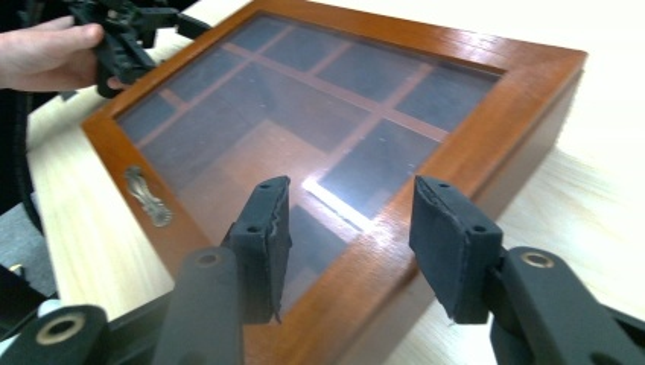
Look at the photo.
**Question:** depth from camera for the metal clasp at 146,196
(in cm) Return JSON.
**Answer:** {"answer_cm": 17.9}

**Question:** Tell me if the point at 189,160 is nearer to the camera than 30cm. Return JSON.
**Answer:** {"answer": true}

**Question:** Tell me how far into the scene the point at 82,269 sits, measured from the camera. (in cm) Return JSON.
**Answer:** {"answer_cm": 23.9}

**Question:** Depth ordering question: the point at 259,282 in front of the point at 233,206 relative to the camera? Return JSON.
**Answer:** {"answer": true}

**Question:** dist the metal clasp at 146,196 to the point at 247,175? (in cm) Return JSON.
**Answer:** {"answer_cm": 5.6}

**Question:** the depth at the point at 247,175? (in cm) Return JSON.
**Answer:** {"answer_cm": 18.2}

